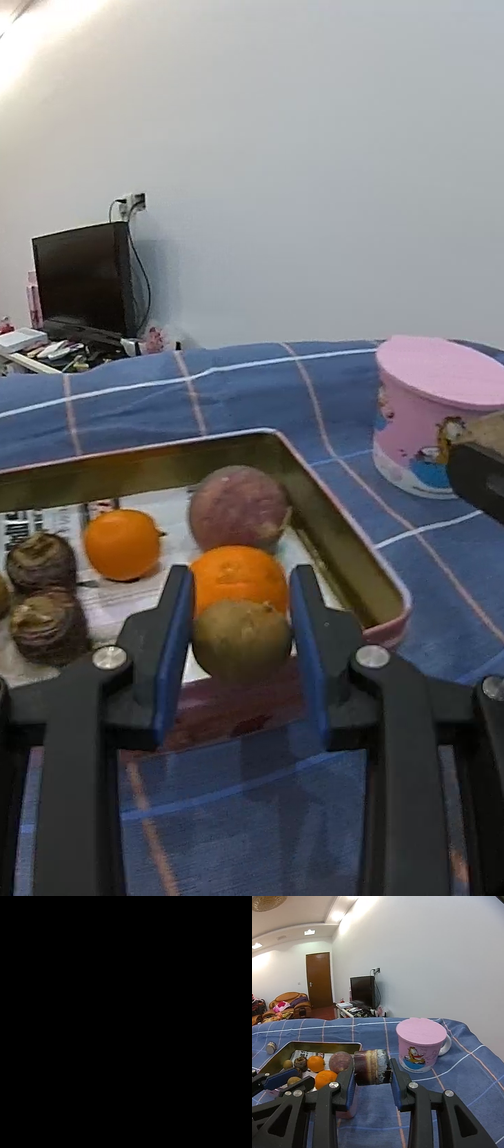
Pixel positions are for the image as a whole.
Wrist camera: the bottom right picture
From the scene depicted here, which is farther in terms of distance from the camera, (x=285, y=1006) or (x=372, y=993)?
(x=285, y=1006)

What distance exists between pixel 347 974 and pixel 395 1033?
276.1 centimetres

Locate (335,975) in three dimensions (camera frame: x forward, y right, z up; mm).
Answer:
(3612, -1355, 1549)

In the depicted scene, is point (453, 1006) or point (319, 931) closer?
point (453, 1006)

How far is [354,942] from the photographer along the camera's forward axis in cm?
208.3

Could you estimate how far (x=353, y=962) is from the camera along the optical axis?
7.419 ft

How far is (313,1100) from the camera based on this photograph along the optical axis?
58mm

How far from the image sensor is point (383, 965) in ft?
4.870

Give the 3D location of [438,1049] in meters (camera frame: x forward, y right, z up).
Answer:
(0.204, 0.115, -0.050)

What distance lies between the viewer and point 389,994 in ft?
4.849

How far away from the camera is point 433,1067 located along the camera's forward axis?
234 mm

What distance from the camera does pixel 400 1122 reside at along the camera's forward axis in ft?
0.422

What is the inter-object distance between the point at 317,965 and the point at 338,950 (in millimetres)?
1108

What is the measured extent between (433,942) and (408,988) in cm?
55.0

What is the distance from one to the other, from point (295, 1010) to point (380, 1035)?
3.269m

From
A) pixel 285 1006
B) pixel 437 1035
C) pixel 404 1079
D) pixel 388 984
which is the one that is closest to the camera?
pixel 404 1079

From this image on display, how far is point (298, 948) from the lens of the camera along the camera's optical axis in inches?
119.05
